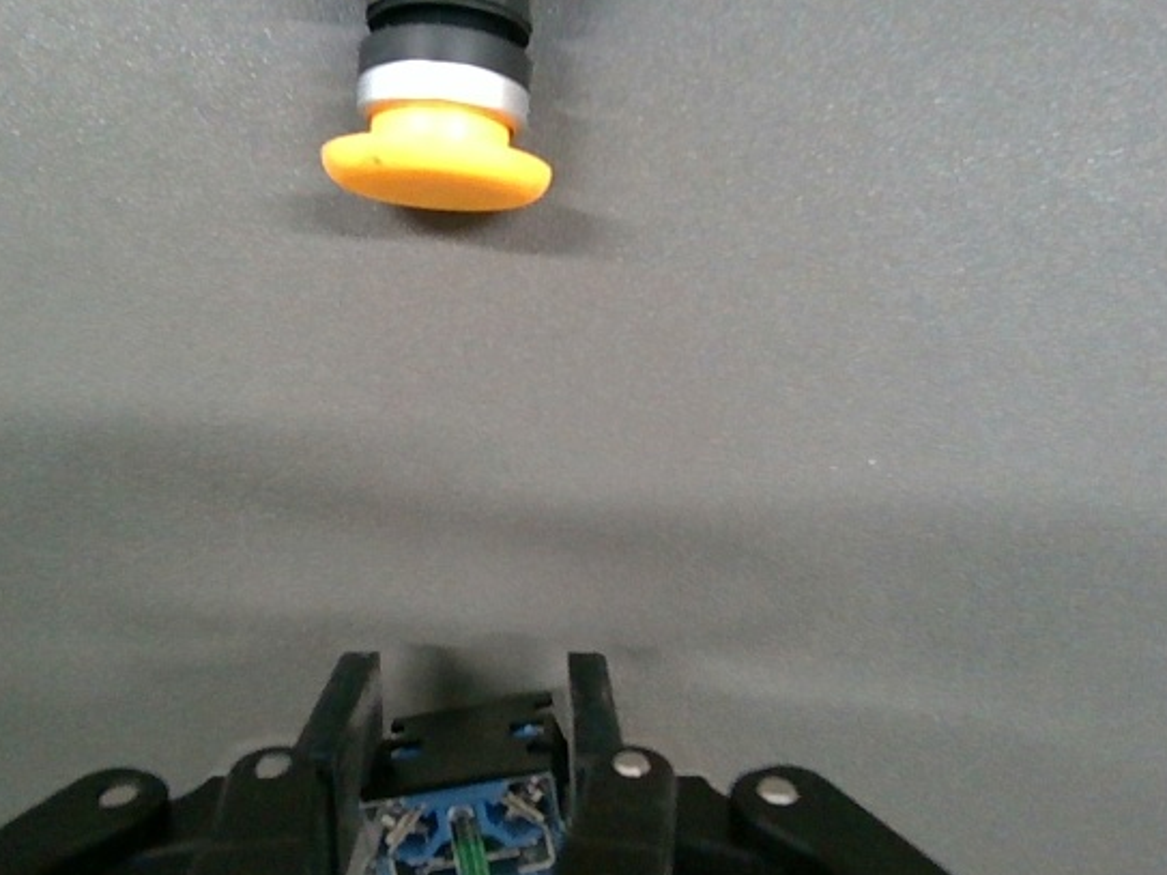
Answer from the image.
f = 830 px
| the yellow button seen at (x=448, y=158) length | 3.7 cm |
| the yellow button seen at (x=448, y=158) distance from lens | 13.2 cm |
